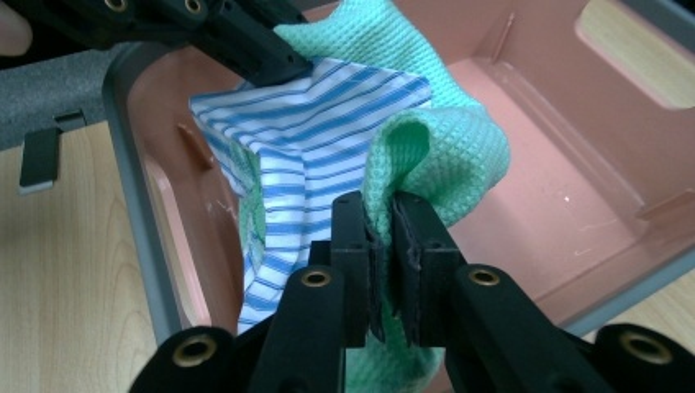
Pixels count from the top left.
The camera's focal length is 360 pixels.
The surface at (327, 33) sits 12.1 cm from the camera.
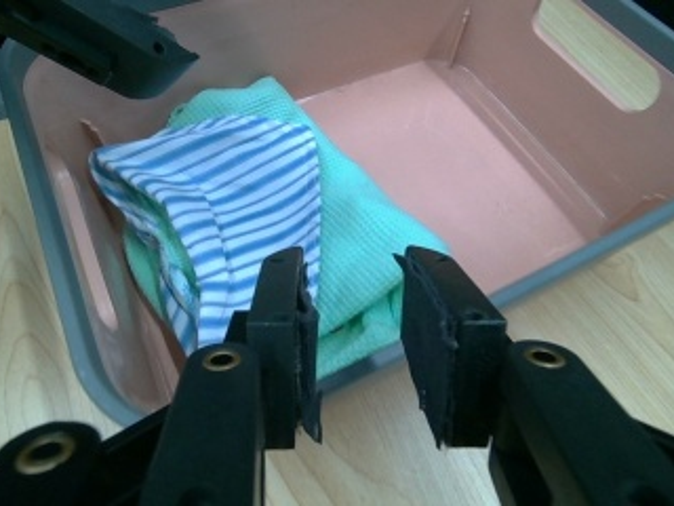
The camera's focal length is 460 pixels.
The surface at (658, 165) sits 23.1 cm from the camera.
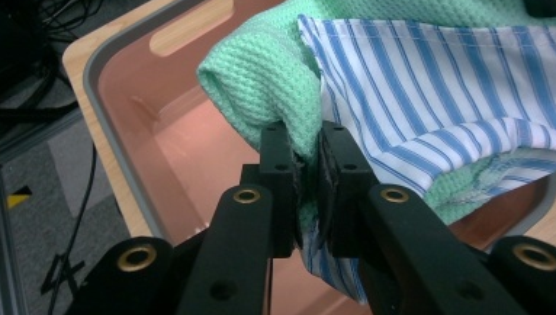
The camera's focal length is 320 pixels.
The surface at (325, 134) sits 9.7 cm from the camera.
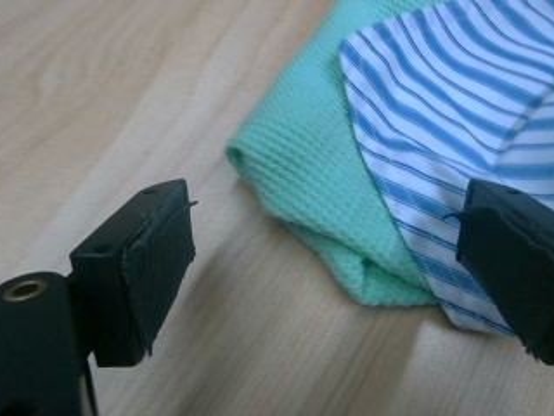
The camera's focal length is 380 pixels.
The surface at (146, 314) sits 7.4 cm from the camera.
